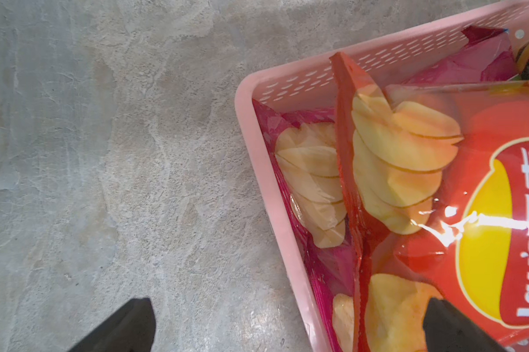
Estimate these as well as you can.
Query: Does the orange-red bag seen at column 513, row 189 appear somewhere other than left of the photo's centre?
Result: yes
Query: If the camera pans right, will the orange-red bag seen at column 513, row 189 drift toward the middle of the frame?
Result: yes
